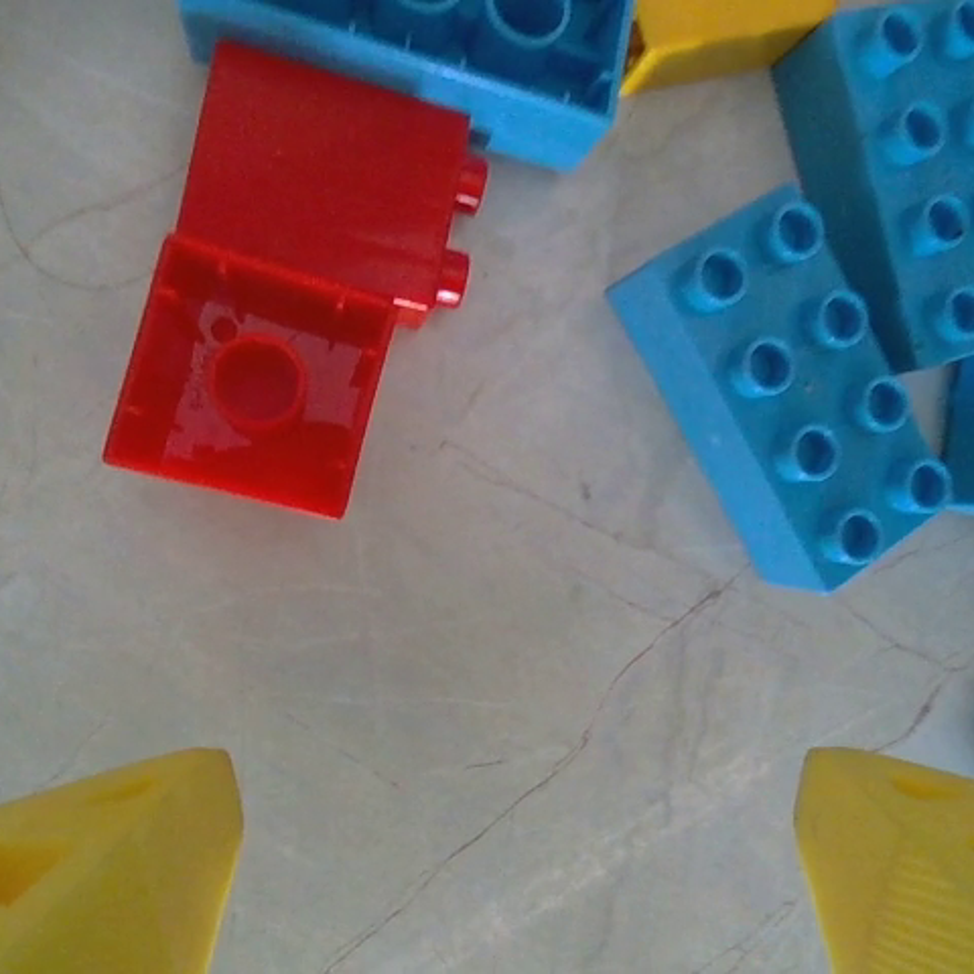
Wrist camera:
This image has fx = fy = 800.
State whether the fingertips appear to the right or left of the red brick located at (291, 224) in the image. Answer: right
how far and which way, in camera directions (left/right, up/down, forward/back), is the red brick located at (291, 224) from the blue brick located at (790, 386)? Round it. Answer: 0.08 m to the left, then 0.02 m up, then 0.02 m back
